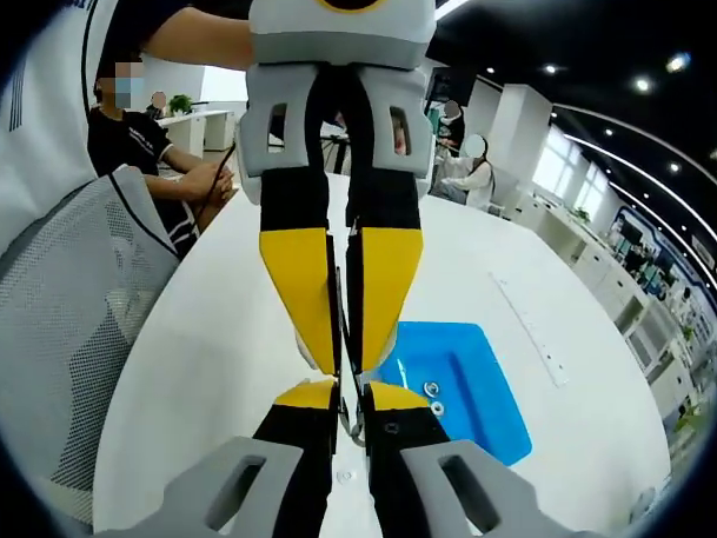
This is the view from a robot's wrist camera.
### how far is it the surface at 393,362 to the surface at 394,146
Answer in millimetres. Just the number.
204

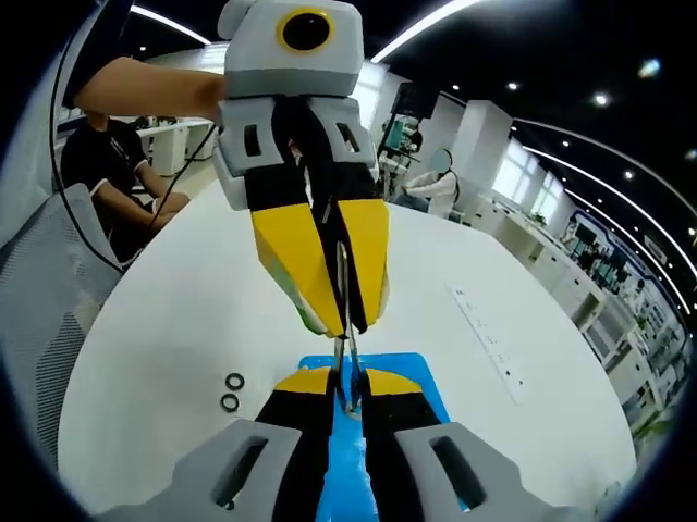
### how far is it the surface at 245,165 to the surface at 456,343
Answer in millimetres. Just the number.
348

